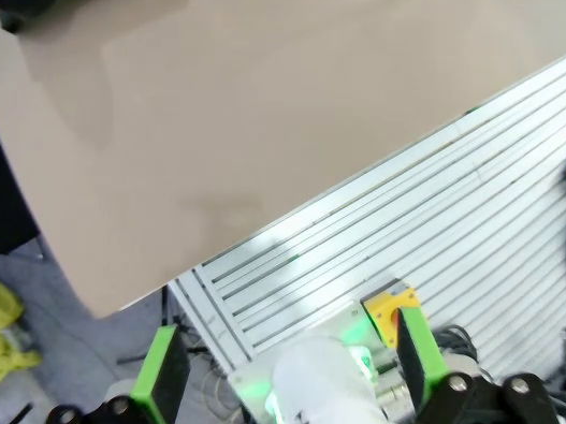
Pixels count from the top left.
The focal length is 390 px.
the table at 263,114 depth from viewpoint (centimeters)	43.0
extra depth of the point at 512,313 over the point at 134,225 (centimeters)	22.2
range the table at 263,114 to the point at 83,281 (centimeters)	28.9
camera range to the point at 204,25 (centimeters)	41.5
